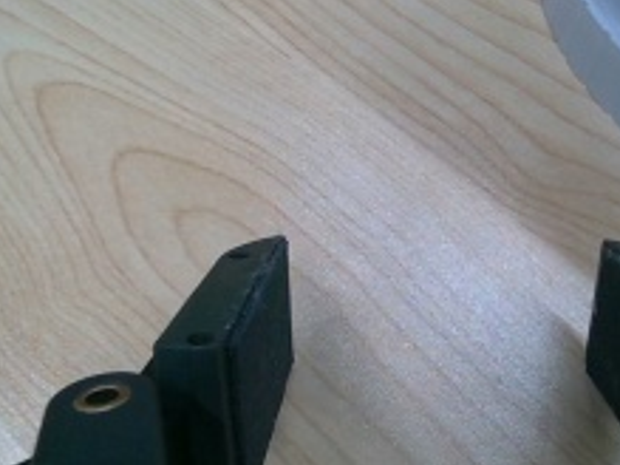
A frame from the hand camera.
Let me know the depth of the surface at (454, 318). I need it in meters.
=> 0.108 meters.
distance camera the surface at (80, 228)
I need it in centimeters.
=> I'd estimate 12.8 centimeters.
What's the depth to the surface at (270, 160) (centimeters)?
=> Depth: 13.2 centimeters.
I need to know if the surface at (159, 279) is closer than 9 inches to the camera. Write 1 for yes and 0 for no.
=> 1
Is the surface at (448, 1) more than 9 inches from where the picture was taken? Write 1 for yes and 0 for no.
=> 0
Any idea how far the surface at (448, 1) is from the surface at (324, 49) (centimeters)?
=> About 3.5 centimeters.
